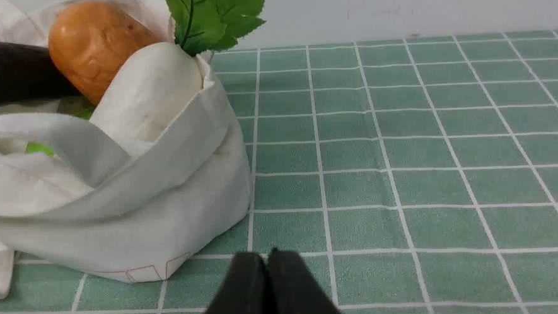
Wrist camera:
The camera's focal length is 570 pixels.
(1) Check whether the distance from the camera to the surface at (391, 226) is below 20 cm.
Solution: No
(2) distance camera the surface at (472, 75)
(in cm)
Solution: 52.3 cm
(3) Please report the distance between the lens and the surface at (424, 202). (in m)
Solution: 0.389 m
